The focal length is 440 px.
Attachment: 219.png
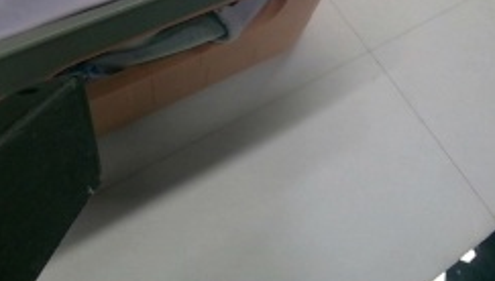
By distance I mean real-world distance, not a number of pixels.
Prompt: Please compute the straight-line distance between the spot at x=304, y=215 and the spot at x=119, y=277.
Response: The segment joining the spot at x=304, y=215 and the spot at x=119, y=277 has a length of 7.9 cm.

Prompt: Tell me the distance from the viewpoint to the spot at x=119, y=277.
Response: The spot at x=119, y=277 has a depth from the camera of 17.6 cm.

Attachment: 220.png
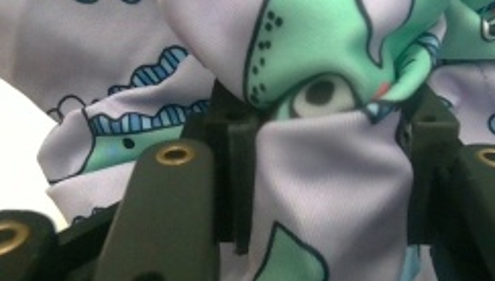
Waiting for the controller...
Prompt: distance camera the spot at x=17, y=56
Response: The camera is separated from the spot at x=17, y=56 by 12.2 cm.

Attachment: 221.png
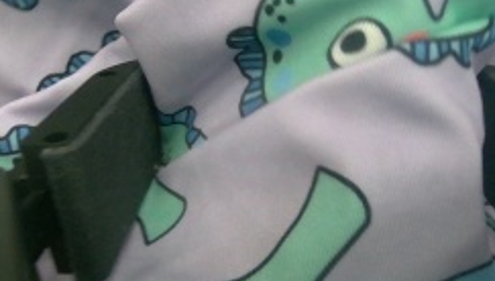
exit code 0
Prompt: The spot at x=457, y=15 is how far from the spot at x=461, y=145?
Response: The vector from the spot at x=461, y=145 to the spot at x=457, y=15 has a length of 2.2 cm.

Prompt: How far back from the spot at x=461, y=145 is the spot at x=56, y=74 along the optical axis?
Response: The spot at x=56, y=74 sits deeper in the scene than the spot at x=461, y=145, by 3.7 cm.

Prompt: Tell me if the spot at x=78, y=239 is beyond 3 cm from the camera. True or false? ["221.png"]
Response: true

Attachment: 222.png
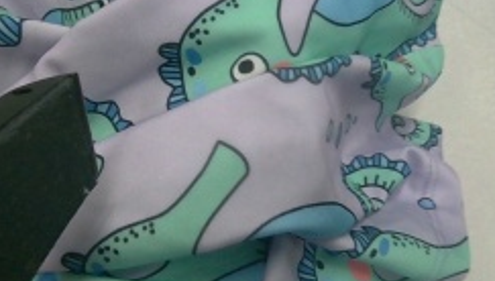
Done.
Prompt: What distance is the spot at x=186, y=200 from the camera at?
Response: From the lens, the spot at x=186, y=200 is about 10.5 cm away.

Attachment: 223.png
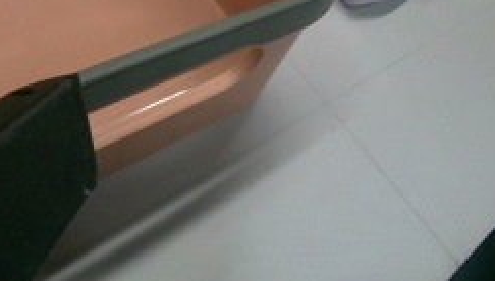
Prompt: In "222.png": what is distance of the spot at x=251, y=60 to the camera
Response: The camera sees the spot at x=251, y=60 at a depth of 11.4 cm.

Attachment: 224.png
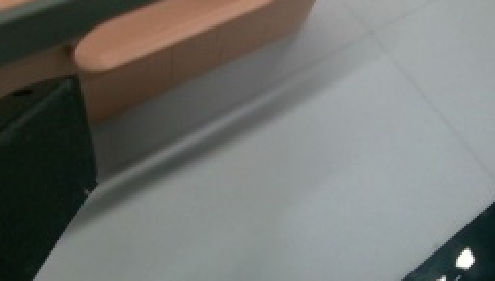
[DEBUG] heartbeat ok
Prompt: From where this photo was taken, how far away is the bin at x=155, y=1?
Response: The bin at x=155, y=1 sits 13.2 cm from the camera.

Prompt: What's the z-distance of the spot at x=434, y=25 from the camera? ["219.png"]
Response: The picture puts the spot at x=434, y=25 at a depth of 23.9 cm.

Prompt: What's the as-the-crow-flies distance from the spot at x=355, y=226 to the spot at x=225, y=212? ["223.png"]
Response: As the crow flies, the spot at x=355, y=226 to the spot at x=225, y=212 is 6.3 cm.

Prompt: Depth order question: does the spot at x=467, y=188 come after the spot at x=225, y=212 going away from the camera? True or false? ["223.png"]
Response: true

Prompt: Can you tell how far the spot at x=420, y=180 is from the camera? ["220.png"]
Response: The distance from the camera to the spot at x=420, y=180 is 8.4 cm.

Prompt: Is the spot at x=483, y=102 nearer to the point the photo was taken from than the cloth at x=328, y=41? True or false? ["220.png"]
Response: false

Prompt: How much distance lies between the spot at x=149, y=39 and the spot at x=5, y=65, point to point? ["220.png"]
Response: The vector from the spot at x=149, y=39 to the spot at x=5, y=65 has a length of 4.3 cm.

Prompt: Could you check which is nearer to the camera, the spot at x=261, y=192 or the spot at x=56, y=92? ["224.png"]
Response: Checking the spot at x=261, y=192 against the spot at x=56, y=92, the one with less depth is the spot at x=56, y=92.

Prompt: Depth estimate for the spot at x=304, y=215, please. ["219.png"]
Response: The z-distance from the camera to the spot at x=304, y=215 is 19.2 cm.

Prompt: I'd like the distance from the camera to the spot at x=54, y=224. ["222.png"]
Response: The spot at x=54, y=224 has a depth from the camera of 7.9 cm.

